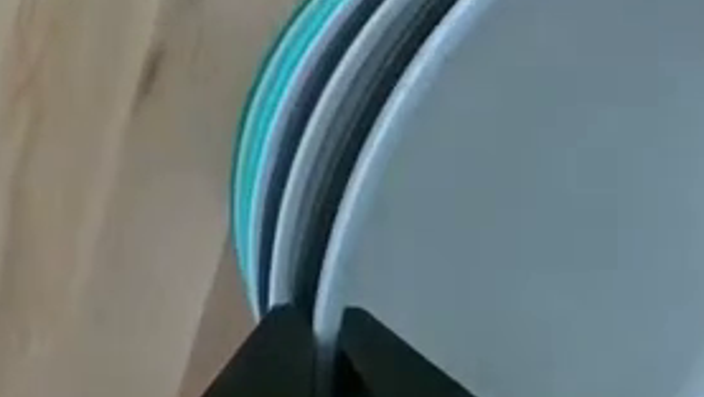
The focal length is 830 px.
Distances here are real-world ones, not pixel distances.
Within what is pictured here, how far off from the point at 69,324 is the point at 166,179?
6.3cm

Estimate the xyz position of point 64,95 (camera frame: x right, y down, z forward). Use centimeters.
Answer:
(-9.7, -3.5, 26.8)

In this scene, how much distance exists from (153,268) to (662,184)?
178 millimetres

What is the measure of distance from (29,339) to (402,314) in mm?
194

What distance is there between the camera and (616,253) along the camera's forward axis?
0.172 meters

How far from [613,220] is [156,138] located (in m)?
0.163

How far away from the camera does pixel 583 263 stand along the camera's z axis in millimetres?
168

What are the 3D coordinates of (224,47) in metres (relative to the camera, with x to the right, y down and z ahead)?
(-0.044, -0.051, 0.277)

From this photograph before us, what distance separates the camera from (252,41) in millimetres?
279

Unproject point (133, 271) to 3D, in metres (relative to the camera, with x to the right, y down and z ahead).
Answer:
(-0.078, 0.026, 0.285)

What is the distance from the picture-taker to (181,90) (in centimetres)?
27.7

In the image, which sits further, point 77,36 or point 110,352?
point 110,352

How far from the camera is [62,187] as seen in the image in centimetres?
27.4

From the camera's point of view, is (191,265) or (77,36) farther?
(191,265)

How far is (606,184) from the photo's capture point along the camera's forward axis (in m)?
0.165

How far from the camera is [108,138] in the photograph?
0.274 metres

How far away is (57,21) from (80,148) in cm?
4.3

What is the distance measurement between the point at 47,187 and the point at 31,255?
0.99 inches

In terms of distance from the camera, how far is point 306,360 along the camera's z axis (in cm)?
8.7

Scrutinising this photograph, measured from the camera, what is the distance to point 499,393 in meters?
0.154
